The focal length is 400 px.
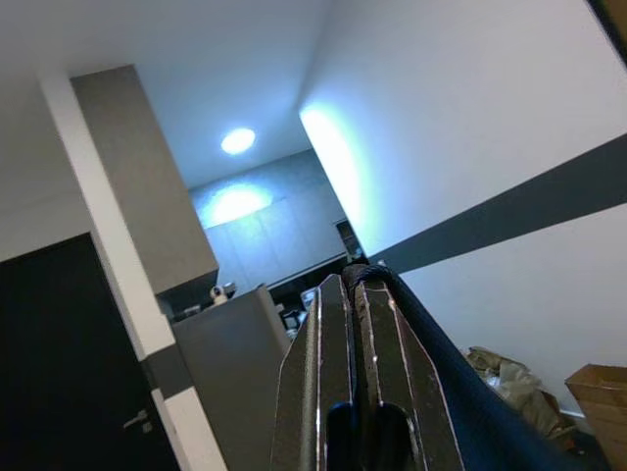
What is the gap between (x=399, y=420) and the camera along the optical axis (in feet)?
0.214

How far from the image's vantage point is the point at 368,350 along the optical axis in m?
0.075

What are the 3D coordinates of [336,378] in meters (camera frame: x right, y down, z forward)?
(0.003, 0.025, 0.069)

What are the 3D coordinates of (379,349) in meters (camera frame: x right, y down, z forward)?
(0.012, 0.022, 0.075)

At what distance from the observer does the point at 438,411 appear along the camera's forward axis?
0.066m

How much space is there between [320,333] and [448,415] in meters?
0.026

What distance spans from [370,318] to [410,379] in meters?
0.015

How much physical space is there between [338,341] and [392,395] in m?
0.014

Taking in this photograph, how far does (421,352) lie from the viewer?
0.249 feet

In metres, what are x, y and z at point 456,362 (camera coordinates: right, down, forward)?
(0.034, 0.031, 0.096)

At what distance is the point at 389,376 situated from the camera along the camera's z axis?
0.229 feet

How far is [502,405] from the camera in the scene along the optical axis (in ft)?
0.303

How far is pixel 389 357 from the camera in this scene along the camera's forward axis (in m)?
0.073

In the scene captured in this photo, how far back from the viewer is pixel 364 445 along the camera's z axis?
0.066 metres

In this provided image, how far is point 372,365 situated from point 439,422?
0.046 feet

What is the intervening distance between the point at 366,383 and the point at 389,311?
18 millimetres

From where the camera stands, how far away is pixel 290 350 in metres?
0.080
